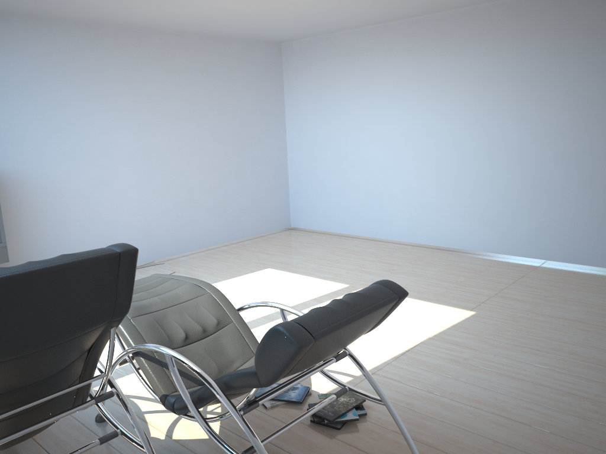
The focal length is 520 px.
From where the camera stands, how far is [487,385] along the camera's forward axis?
131 inches

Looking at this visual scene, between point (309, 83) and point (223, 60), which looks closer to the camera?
point (223, 60)

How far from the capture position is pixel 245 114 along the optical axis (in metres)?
7.69

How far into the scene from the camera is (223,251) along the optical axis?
24.0ft

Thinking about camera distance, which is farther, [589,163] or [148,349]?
[589,163]

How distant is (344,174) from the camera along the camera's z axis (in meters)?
7.72

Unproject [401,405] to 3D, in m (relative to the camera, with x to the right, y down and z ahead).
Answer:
(0.59, 1.07, 3.14)

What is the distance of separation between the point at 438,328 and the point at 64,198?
4.25 metres

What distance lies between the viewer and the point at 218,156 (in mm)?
7405

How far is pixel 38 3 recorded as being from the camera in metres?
5.05

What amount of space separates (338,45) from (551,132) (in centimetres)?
317

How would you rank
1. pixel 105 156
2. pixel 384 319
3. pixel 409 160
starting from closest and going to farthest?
1. pixel 384 319
2. pixel 105 156
3. pixel 409 160

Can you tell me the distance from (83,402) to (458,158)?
17.1ft

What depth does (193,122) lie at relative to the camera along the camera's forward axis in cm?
704

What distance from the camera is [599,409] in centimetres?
301

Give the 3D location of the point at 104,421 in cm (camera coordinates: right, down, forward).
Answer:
(-118, 116, 312)

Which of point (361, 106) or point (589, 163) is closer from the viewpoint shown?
point (589, 163)

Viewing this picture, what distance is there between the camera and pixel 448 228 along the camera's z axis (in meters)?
6.73

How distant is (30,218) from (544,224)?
5.65m

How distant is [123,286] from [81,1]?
13.4 feet

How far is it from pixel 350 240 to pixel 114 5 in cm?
424

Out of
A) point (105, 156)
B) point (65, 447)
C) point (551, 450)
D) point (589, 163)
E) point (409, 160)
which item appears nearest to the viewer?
point (551, 450)

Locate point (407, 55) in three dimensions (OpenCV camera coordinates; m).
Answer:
(1.33, -2.19, 6.71)
